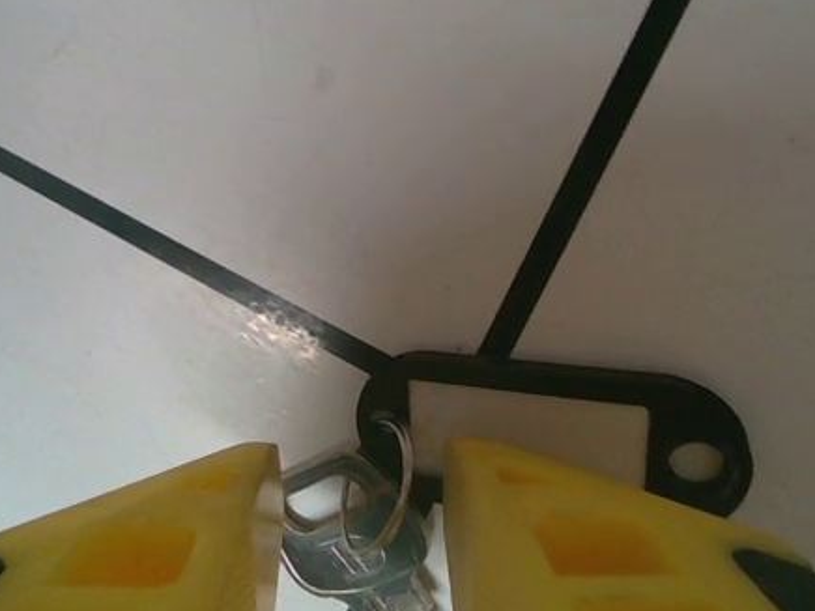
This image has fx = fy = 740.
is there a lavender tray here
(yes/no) No.
Does this frame include the keys? (yes/no) Yes.
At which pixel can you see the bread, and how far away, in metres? I can't spot any bread.
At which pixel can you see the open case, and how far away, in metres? The camera can't see the open case from here.
Where in the image can you see a black tag? (571, 430)
